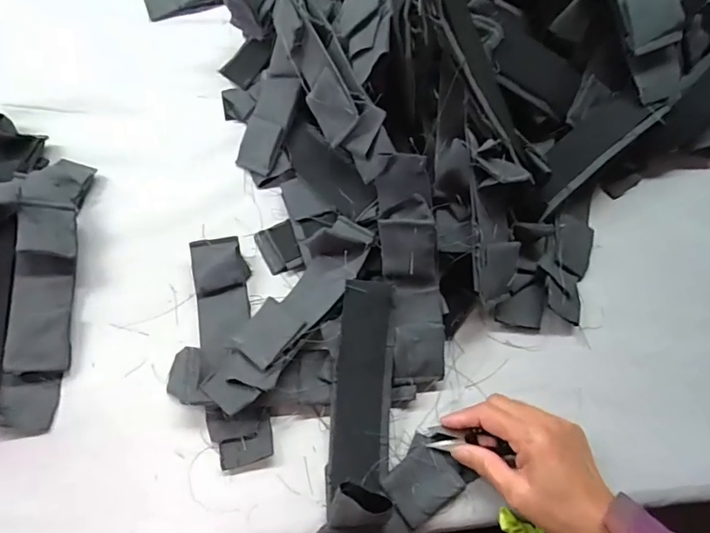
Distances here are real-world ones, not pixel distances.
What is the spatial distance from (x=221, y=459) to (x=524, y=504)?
9.37 inches

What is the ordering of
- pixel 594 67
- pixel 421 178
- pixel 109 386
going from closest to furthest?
1. pixel 421 178
2. pixel 109 386
3. pixel 594 67

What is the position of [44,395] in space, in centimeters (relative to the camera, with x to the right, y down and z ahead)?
(-26.6, 11.0, 41.8)

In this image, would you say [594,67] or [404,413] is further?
[594,67]

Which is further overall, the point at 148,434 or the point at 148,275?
the point at 148,275

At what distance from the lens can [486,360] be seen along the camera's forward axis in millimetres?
443

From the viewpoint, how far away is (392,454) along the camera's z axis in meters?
0.41

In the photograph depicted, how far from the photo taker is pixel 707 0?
1.497ft

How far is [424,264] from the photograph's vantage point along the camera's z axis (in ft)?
1.33

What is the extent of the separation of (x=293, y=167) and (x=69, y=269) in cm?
22.9

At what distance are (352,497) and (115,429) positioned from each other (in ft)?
0.70

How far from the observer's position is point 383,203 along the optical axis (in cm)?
40.9

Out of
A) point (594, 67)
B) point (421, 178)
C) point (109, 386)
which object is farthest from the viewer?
point (594, 67)

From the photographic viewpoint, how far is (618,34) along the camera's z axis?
1.456ft

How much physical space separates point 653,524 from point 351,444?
0.731 ft

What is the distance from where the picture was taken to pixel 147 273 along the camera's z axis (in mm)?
466

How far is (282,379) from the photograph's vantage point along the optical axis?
16.60 inches

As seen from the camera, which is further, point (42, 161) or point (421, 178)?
point (42, 161)

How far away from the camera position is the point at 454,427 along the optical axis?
40.2 cm

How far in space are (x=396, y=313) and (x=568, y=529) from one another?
196 mm

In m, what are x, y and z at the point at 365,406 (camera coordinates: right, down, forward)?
(0.009, 0.116, 0.408)

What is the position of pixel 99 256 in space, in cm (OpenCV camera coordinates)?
(-24.6, -1.0, 47.0)

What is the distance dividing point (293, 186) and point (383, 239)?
137 mm
